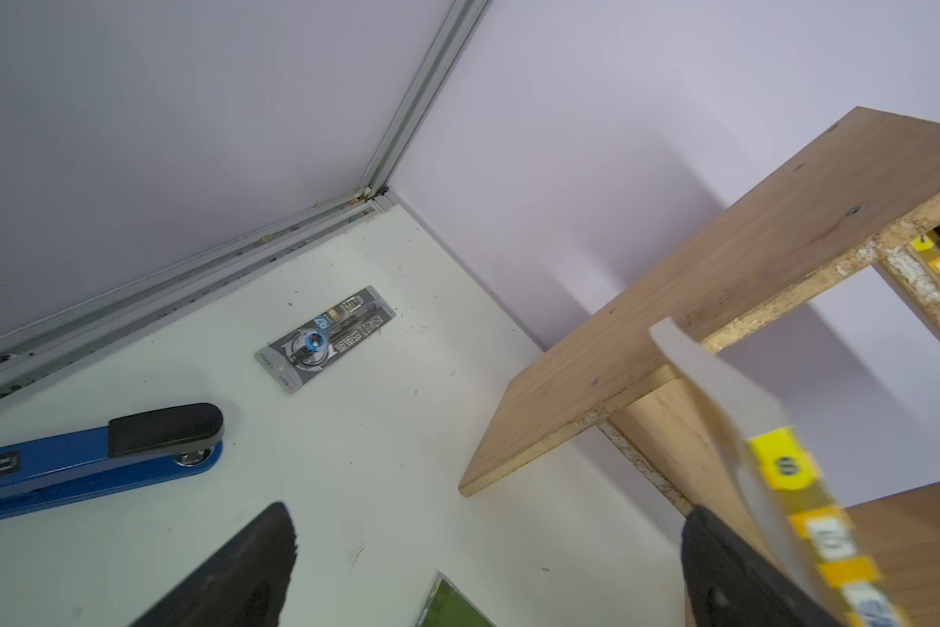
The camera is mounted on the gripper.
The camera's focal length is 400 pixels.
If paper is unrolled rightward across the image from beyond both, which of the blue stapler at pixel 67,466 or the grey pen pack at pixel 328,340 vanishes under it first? the blue stapler
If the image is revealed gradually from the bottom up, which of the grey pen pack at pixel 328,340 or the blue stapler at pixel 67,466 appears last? the grey pen pack
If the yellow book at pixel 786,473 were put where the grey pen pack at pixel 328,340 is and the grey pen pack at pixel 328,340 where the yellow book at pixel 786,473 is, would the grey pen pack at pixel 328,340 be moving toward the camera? yes
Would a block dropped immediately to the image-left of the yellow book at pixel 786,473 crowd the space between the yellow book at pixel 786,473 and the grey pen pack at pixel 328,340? yes
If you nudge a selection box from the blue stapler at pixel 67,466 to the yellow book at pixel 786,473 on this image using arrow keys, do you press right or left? right
